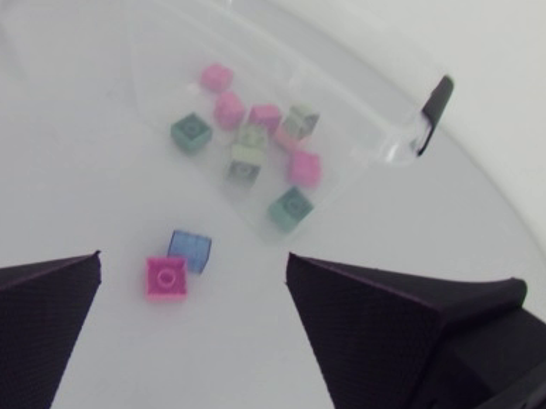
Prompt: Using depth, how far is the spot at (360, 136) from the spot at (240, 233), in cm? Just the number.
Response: 17.1

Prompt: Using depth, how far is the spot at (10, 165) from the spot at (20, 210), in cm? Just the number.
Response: 5.9

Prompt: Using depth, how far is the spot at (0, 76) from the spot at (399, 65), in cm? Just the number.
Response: 49.3

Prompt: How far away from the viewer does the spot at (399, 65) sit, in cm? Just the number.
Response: 28.0

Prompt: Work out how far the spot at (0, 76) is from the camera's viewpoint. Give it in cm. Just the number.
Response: 29.1

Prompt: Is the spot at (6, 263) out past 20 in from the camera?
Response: No

